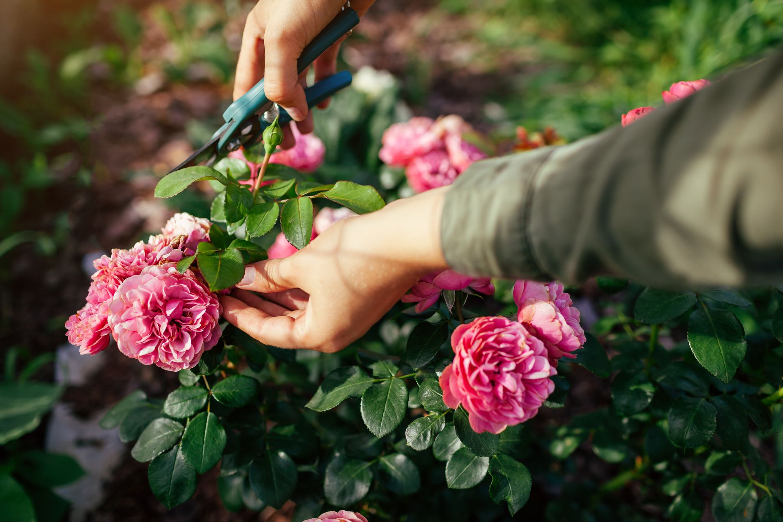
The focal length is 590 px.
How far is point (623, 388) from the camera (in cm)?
45.9
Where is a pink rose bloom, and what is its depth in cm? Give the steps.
Location: (496, 373)
Opposite edges: (482, 317), (509, 425)
Size in pixels = sqrt((509 - 482)^2 + (425 - 317)^2) = 111 px
Real size: about 6.6 cm
Distance = focal length * real size / size in pixels = 590 * 6.6 / 111 = 35.1 cm
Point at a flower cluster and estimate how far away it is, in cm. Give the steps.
Location: (151, 300)
Opposite edges: (93, 354), (209, 224)
Size in pixels = sqrt((209 - 93)^2 + (354 - 224)^2) = 174 px
Real size: about 11.4 cm
Distance = focal length * real size / size in pixels = 590 * 11.4 / 174 = 38.7 cm
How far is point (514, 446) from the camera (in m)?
0.430
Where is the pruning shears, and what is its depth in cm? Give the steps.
Location: (264, 109)
Opposite edges: (171, 171), (358, 23)
Size in pixels = sqrt((358 - 171)^2 + (171 - 23)^2) = 238 px
Real size: about 18.9 cm
Distance = focal length * real size / size in pixels = 590 * 18.9 / 238 = 46.9 cm
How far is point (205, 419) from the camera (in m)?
0.422
